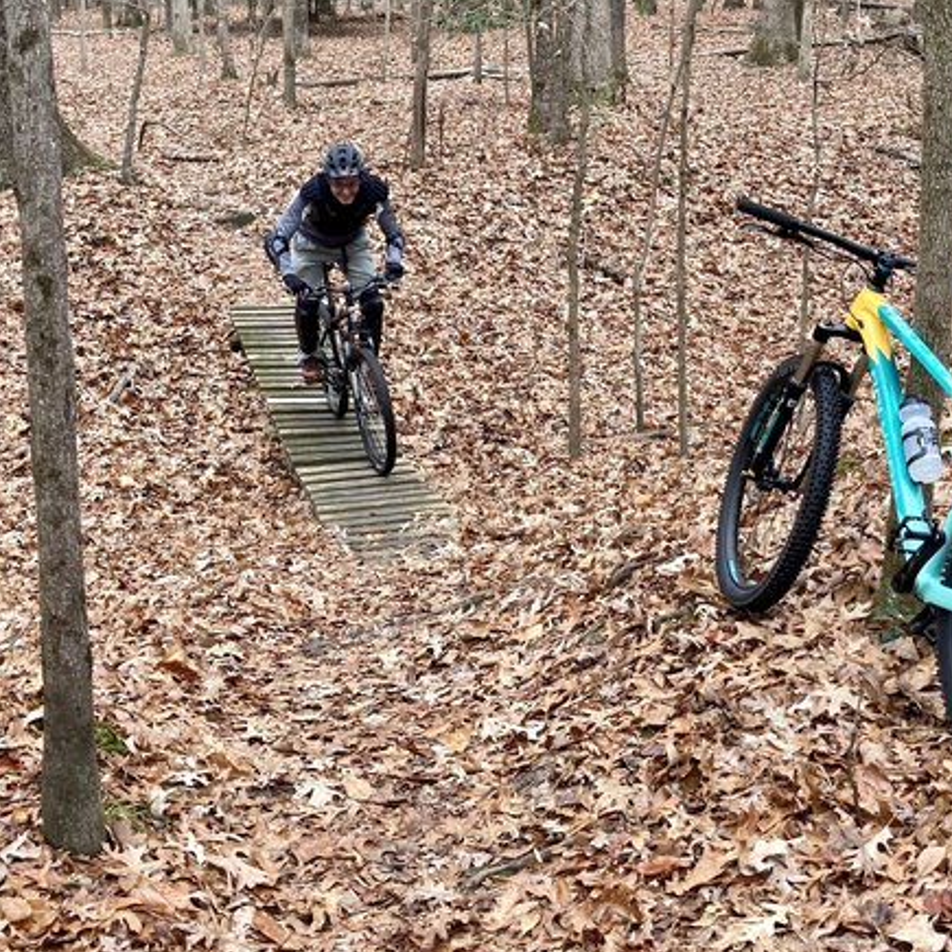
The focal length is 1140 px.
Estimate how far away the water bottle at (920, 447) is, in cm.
435.5
